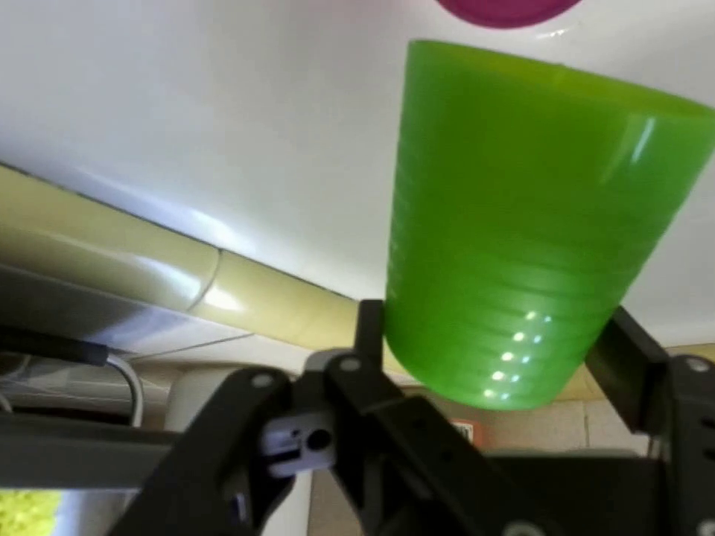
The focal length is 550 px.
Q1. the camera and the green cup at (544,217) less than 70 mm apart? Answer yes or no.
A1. no

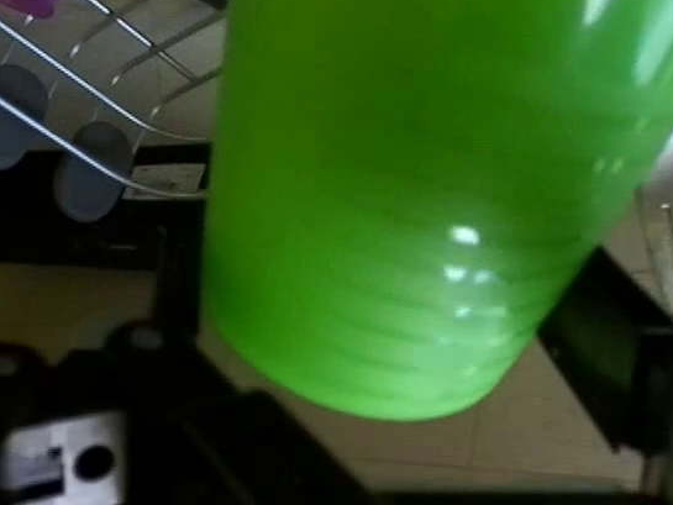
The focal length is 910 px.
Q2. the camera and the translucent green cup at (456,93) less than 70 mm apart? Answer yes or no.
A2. no

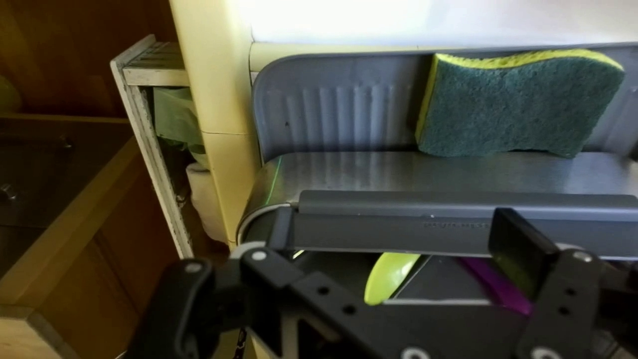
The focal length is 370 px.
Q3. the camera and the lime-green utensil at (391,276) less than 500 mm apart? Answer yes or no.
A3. yes

